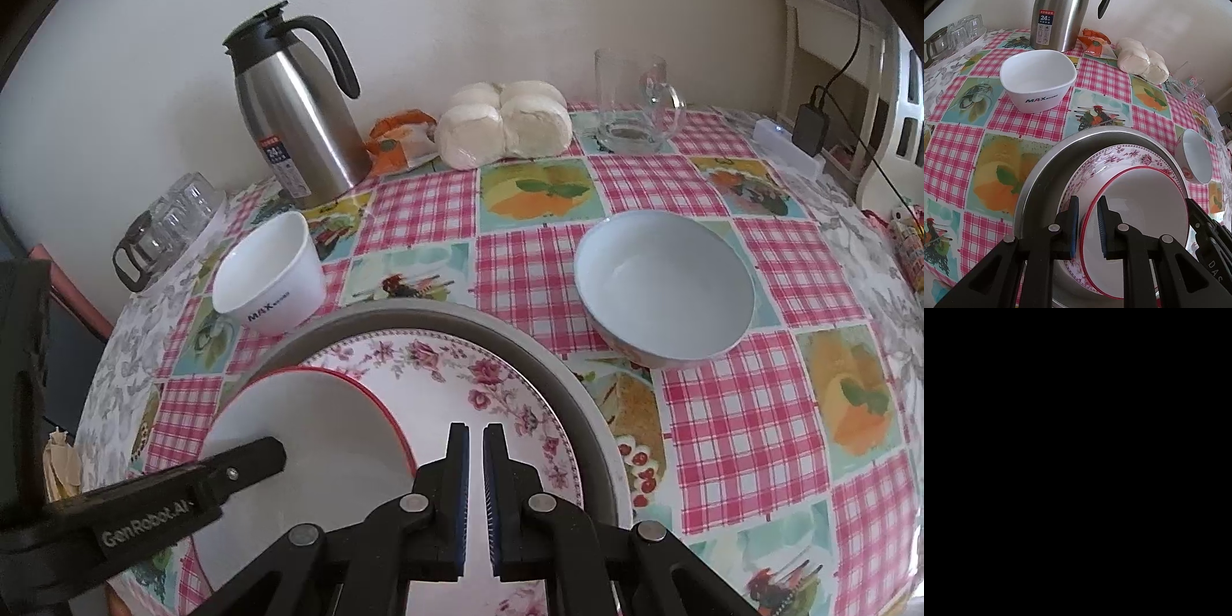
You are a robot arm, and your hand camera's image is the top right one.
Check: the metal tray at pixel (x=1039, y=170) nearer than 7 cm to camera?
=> nope
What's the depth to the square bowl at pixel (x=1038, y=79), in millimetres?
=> 241 mm
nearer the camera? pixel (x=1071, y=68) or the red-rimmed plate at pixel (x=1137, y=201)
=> the red-rimmed plate at pixel (x=1137, y=201)
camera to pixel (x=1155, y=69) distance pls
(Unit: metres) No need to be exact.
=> 0.29 m
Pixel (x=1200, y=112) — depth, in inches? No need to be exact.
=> 15 in
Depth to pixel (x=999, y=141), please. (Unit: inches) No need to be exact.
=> 7 in
